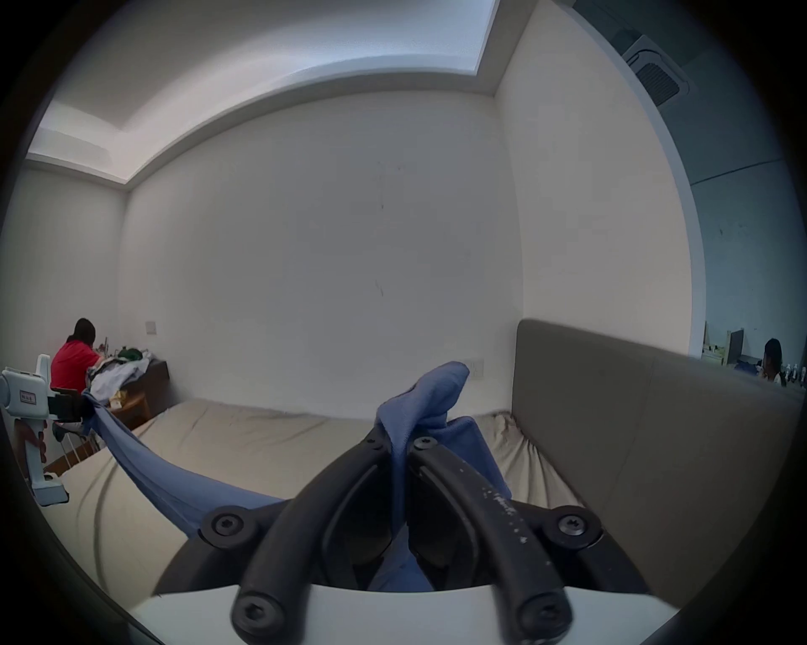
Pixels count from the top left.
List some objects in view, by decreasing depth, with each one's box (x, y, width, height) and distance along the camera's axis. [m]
white wall socket: [461, 358, 23, 22], 1.114 m
white cloth: [474, 412, 110, 96], 0.623 m

